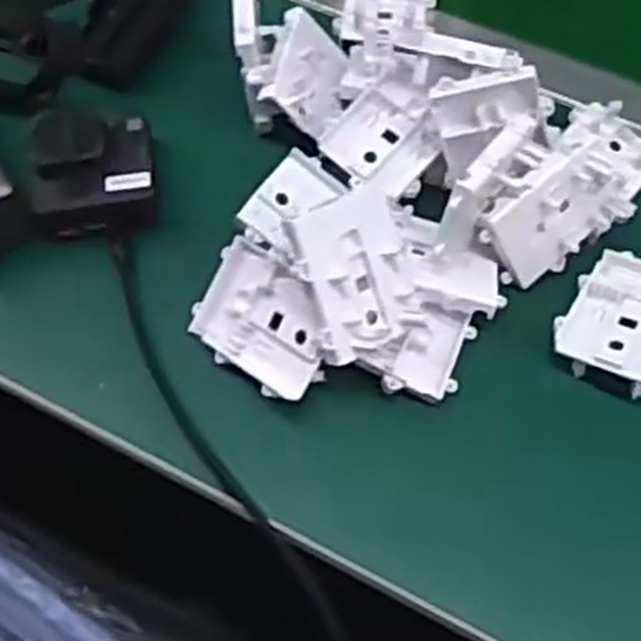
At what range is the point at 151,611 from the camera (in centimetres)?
96.7

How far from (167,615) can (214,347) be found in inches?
20.71

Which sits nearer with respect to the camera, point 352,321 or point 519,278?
point 352,321

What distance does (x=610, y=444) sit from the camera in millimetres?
512

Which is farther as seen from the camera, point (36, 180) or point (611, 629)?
point (36, 180)

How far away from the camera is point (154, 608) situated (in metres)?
0.97

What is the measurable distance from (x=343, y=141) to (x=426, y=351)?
13.8cm

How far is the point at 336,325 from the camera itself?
48.8cm

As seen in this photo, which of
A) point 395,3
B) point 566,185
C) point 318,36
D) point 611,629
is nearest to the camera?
point 611,629

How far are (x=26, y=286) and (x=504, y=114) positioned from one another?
12.98 inches

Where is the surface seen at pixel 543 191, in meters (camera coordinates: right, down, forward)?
(0.125, -0.072, 0.526)

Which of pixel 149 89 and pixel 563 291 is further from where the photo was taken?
pixel 149 89

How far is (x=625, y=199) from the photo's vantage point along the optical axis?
569mm

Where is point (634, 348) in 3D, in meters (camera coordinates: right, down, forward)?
(0.170, 0.015, 0.512)

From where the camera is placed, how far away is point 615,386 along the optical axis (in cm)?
52.2

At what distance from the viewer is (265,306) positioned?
20.61 inches

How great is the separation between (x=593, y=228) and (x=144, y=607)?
2.037ft

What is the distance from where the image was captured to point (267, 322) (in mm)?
521

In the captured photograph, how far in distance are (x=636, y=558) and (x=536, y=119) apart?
0.24 metres

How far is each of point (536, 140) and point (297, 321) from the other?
17.3 cm

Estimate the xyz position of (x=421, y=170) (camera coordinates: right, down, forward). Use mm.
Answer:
(60, -90, 566)

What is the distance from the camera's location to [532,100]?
530 millimetres

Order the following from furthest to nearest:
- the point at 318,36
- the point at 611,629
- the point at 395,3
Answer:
the point at 395,3 > the point at 318,36 > the point at 611,629
